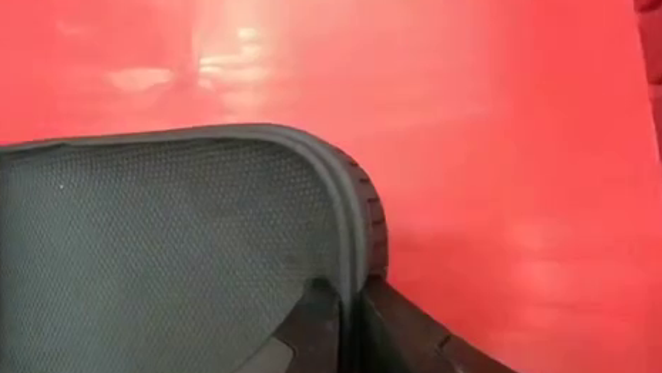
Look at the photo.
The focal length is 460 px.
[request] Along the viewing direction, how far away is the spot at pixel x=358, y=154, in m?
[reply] Close to 0.197 meters.
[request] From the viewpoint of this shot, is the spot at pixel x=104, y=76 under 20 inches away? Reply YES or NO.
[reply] YES.
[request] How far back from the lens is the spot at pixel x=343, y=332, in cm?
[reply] Estimated at 9.0 centimeters.
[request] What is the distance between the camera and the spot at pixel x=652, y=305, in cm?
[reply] It's roughly 17.8 centimeters from the lens.
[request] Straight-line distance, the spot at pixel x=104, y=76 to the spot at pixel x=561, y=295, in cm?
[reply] About 21.3 centimeters.
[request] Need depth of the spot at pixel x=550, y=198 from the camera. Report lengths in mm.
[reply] The spot at pixel x=550, y=198 sits about 188 millimeters away.
